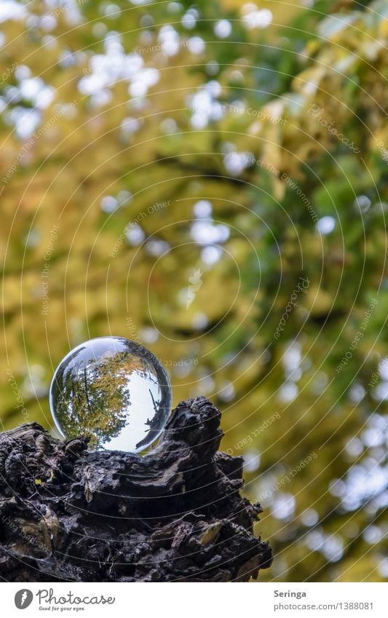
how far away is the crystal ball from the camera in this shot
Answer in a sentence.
The depth of the crystal ball is 71.6 cm.
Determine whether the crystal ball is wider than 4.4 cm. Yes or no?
yes
